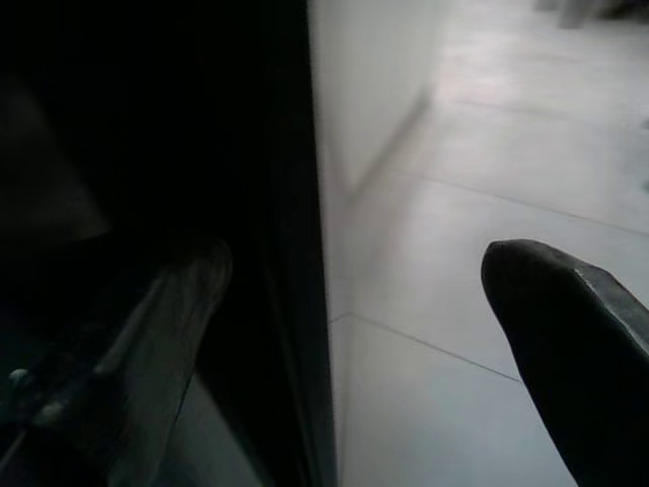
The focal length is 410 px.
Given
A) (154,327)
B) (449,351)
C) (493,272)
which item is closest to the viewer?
(154,327)

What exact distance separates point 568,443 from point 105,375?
2.99 inches

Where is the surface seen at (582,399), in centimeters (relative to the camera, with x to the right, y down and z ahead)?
(4.3, 2.7, 6.7)

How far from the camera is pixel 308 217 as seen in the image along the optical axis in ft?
0.324

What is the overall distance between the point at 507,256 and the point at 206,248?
68 millimetres

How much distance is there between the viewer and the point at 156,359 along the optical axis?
69 millimetres

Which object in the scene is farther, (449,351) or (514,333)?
(449,351)

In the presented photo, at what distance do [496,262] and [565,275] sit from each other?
25 millimetres

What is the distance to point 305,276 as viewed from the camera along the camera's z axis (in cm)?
11.1

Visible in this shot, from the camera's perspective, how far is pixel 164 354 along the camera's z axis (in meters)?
0.071

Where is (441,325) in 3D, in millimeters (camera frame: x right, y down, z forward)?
(231, 171, 807)

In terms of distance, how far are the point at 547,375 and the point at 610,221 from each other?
1042 millimetres

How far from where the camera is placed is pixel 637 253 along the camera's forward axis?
849 mm

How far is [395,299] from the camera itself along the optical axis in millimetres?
830

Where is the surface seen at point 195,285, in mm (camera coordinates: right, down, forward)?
(-25, 9, 78)

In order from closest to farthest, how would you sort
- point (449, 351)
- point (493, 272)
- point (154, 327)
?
1. point (154, 327)
2. point (493, 272)
3. point (449, 351)

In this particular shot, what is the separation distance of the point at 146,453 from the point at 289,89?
0.067 m

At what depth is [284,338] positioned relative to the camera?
11.8 cm

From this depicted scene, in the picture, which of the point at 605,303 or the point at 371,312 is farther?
the point at 371,312

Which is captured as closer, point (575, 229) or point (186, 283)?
point (186, 283)

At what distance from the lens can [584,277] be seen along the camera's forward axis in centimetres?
7.1

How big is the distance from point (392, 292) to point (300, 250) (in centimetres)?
75.3

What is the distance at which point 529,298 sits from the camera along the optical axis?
0.083m
